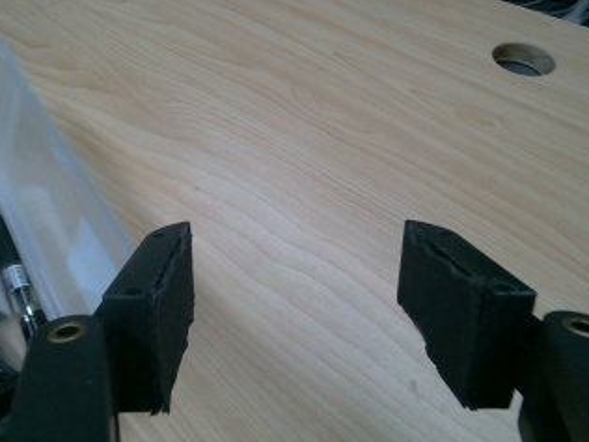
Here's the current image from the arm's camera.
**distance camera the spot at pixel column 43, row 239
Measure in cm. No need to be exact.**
About 23cm

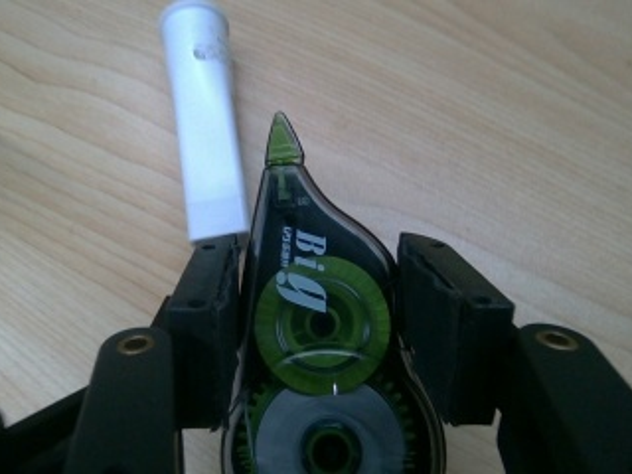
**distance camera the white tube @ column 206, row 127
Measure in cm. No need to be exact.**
About 14cm

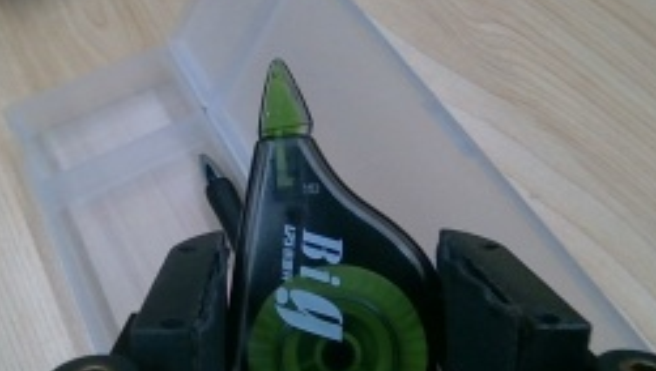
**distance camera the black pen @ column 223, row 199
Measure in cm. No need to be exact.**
About 21cm

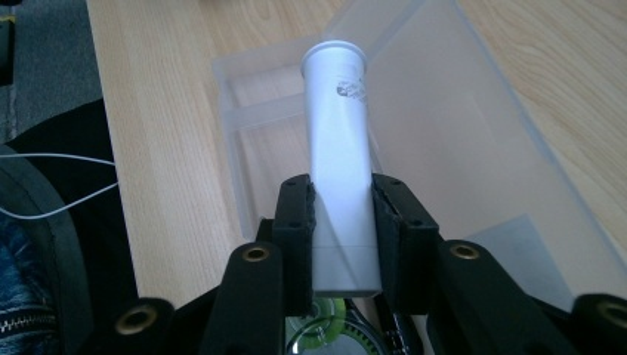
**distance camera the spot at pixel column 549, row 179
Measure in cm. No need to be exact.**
About 18cm

